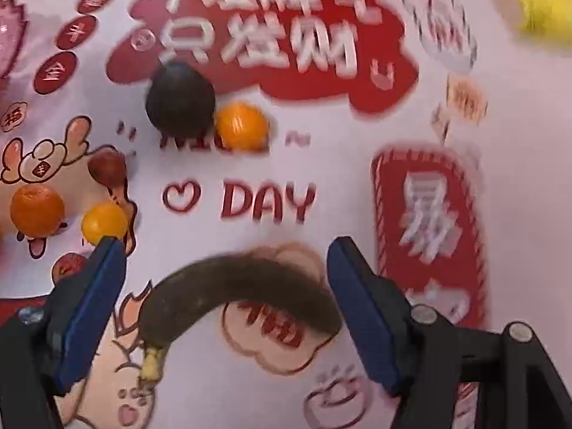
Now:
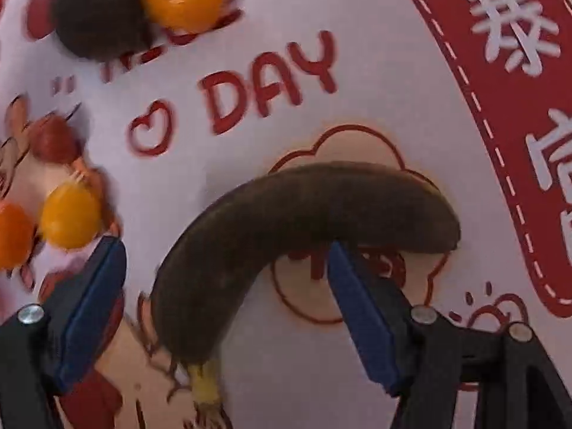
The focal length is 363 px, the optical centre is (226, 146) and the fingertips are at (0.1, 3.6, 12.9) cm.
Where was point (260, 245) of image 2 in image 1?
[230, 289]
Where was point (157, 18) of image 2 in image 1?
[219, 130]
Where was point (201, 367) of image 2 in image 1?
[157, 351]
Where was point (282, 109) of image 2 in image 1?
[267, 221]
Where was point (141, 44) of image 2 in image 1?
[195, 136]
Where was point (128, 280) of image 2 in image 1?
[125, 285]
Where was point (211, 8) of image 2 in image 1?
[253, 139]
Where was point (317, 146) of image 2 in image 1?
[278, 251]
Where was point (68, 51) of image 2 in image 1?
[144, 113]
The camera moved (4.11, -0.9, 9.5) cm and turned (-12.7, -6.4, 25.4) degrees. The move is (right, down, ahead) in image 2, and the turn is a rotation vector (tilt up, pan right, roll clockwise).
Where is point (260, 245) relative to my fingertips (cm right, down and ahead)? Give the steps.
Same point in image 1: (230, 289)
Lens distortion: too large to triangulate
Estimated depth ≈ 12.7 cm
Right of the camera = (x - centre x) · depth / focal length = (260 - 226) · 12.7 / 363 = 1.2 cm
Down from the camera = (y - centre y) · depth / focal length = (245 - 146) · 12.7 / 363 = 3.5 cm
Offset = (right, down, depth) - fingertips = (1.2, 3.5, 12.7) - (0.1, 3.6, 12.9) = (1.1, -0.1, -0.2) cm
Between the fingers? yes
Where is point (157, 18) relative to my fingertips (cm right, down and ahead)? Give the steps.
Same point in image 1: (219, 130)
Lens distortion: small
With the camera's turn undone = (219, 130) rotated by (12.7, 6.4, -25.4) degrees = (234, 45)
Disparity in x = 234 - 157 = 77 px
Pixels from centre = 234 - 226 = 8 px
Depth = (focal length · move right - pixels from centre · move ahead) / disparity = (363 · 4.11 - 8 · 9.5) / 77 = (1491.93 - 76) / 77 = 1415.93 / 77 = 18.4 cm
Right of the camera ≈ -3.7 cm
Down from the camera ≈ -6.9 cm
Offset = (right, down, depth) - fingertips = (-3.7, -6.9, 18.4) - (0.1, 3.6, 12.9) = (-3.8, -10.5, 5.5) cm
Between the fingers? no
